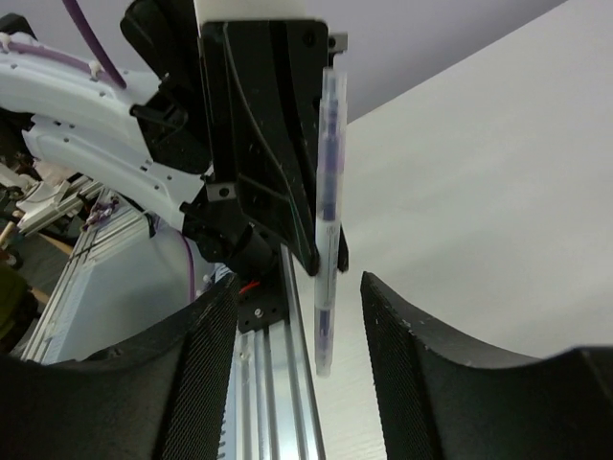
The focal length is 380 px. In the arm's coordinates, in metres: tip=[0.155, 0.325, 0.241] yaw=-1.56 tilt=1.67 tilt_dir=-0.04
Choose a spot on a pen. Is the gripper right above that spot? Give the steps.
Pen: at (329, 160)
Where the gripper would land: (438, 450)
Gap right in the picture ~ 0.027 m, ignoring height (the point only appears left of the landing spot because of the viewpoint)
Gap up in the picture ~ 0.030 m
Picture right, in the arm's axes = (cos(yaw), sin(yaw)) = (cos(-1.56), sin(-1.56)) = (0.011, -1.000)
Picture up, in the arm's axes = (-sin(yaw), cos(yaw)) = (1.000, 0.011)
Move = gap right * picture right + gap up * picture up = 0.027 * (0.011, -1.000) + 0.030 * (1.000, 0.011) = (0.030, -0.027) m
Goal = tip + move = (0.155, 0.325) + (0.030, -0.027) = (0.185, 0.298) m
Length of the move = sqrt(0.030**2 + (-0.027)**2) = 0.040 m
Lined up (within 0.02 m)? 0.040 >= 0.02, so no
